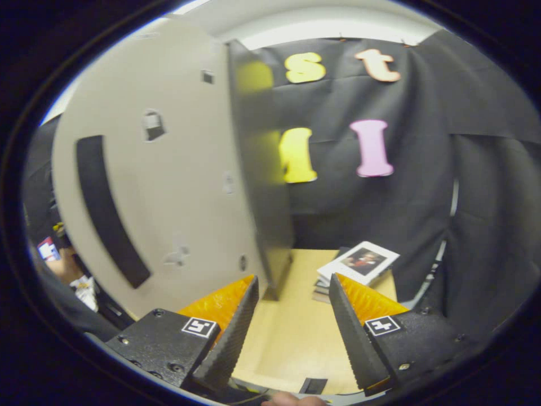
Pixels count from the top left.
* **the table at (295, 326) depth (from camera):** 414 millimeters.
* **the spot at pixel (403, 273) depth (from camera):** 766 millimeters.
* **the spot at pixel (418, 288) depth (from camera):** 741 millimeters.
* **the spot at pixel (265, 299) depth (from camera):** 558 millimeters.
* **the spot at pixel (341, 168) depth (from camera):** 768 millimeters.
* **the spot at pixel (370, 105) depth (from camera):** 639 millimeters.
